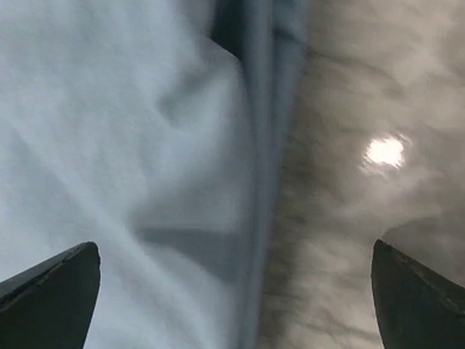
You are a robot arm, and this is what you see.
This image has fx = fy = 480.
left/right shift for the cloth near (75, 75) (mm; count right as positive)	-45
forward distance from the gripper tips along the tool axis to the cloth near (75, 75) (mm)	31
